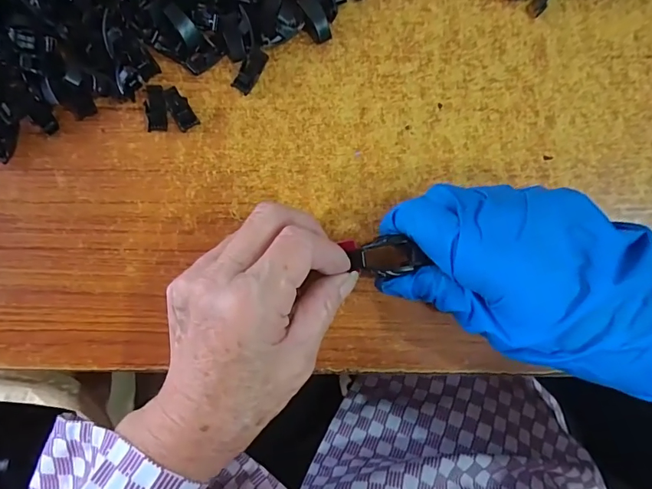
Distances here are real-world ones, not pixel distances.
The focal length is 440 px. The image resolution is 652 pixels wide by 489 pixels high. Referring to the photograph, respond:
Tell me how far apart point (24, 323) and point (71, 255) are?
4.9 centimetres

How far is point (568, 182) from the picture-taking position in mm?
277

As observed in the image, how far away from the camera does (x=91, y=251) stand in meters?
0.250

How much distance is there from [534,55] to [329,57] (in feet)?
0.408

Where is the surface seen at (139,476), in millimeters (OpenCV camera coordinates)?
(-83, 104, 190)

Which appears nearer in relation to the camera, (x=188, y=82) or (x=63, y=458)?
(x=63, y=458)

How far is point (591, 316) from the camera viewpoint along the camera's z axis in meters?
0.199

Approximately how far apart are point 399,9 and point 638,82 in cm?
15.1

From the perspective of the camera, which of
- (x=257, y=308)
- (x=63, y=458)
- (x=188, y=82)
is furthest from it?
(x=188, y=82)

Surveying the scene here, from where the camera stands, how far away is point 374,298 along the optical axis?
263 millimetres

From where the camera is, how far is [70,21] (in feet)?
0.802

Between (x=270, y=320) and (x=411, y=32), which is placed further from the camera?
(x=411, y=32)

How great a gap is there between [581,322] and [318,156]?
158mm

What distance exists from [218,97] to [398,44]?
0.115 m

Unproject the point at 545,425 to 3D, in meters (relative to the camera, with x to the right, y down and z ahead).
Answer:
(0.169, 0.140, 0.358)

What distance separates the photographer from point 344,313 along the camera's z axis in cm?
26.1

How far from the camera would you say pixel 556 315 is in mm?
201

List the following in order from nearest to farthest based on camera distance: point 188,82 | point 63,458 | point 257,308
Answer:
point 257,308
point 63,458
point 188,82

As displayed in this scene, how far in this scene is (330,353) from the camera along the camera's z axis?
0.260 metres

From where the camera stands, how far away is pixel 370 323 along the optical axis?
0.262 m

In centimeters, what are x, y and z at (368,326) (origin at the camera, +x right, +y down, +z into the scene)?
(2.4, 4.8, 26.2)

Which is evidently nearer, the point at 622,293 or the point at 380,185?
the point at 622,293
